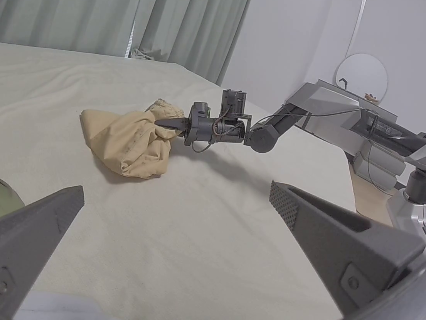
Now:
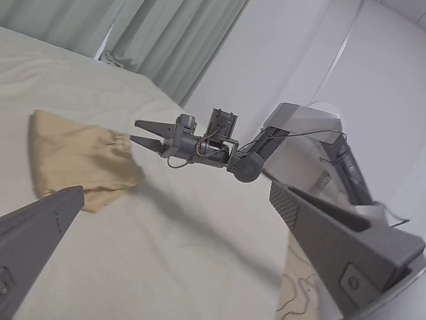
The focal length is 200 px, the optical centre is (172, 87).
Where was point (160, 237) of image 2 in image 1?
[234, 205]
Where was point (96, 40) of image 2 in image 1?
[122, 39]
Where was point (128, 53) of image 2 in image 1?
[156, 45]
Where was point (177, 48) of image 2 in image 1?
[201, 29]
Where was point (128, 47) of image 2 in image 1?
[154, 39]
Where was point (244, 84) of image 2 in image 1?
[275, 51]
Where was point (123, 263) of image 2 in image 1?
[206, 235]
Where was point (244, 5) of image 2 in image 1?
out of view
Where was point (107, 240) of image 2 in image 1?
[186, 216]
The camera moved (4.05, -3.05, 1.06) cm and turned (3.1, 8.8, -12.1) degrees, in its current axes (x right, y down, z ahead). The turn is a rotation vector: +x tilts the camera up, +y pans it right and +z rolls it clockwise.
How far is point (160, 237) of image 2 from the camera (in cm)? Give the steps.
In image 1: (234, 205)
Lens distortion: too large to triangulate
Depth by eye ≈ 35.2 cm
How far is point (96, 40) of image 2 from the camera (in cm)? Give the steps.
In image 1: (122, 39)
Lens distortion: too large to triangulate
Depth by eye ≈ 130.3 cm
